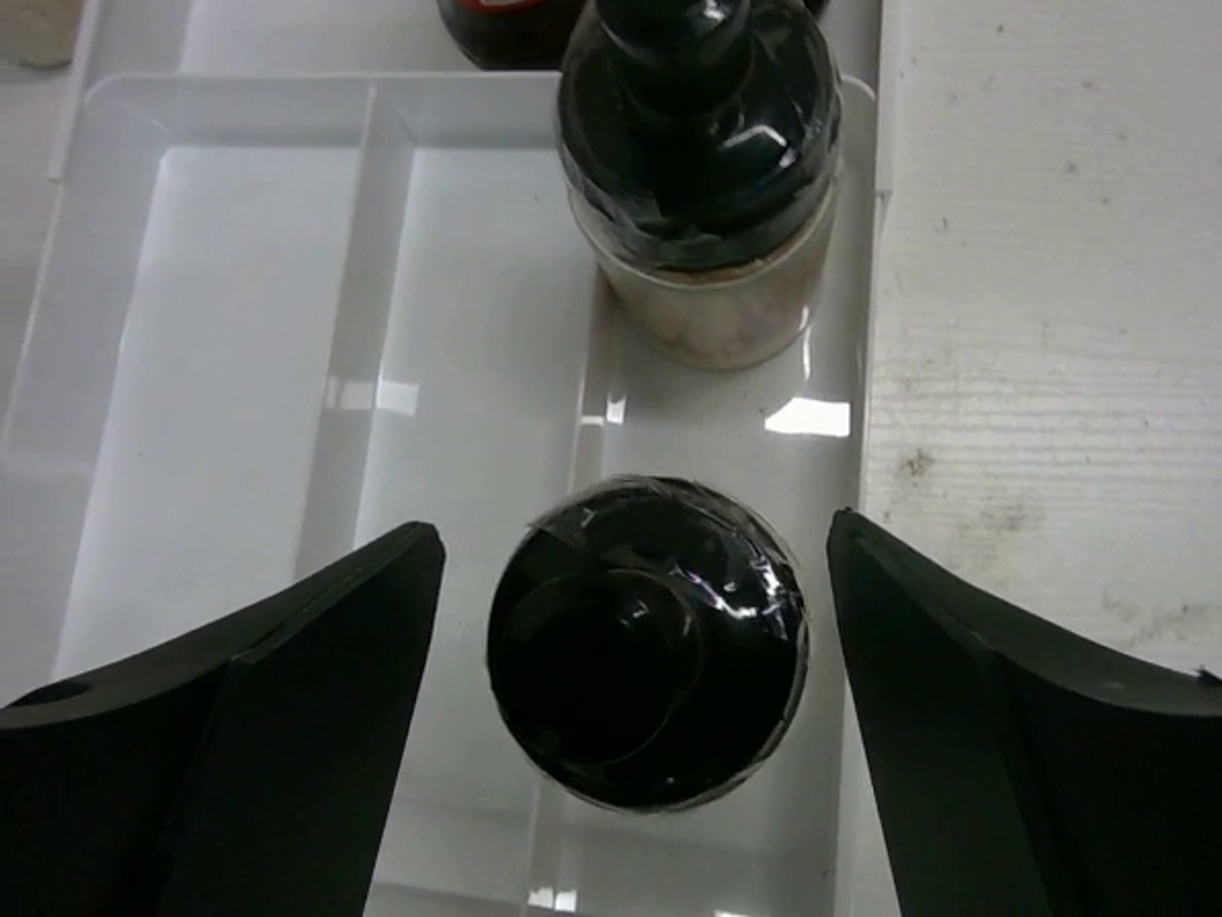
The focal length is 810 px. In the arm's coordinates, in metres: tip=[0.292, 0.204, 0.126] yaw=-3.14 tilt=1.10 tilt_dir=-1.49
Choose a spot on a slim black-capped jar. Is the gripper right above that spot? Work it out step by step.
Slim black-capped jar: pixel (648, 620)
Spot straight below the gripper: (632, 536)
Error right in the picture ≈ 0.010 m
Error up in the picture ≈ -0.015 m
Picture right, in the arm's axes = (cos(yaw), sin(yaw)) = (cos(-3.14), sin(-3.14)) = (-1.000, -0.002)
Picture up, in the arm's axes = (-sin(yaw), cos(yaw)) = (0.002, -1.000)
Move = error right × picture right + error up × picture up = 0.010 × (-1.000, -0.002) + (-0.015) × (0.002, -1.000) = (-0.010, 0.015) m
Goal = tip + move = (0.292, 0.204) + (-0.010, 0.015) = (0.282, 0.219) m
Distance to move = √((-0.010)² + 0.015²) = 0.018 m
Lined up (within 0.02 m)? 0.018 < 0.02, so yes
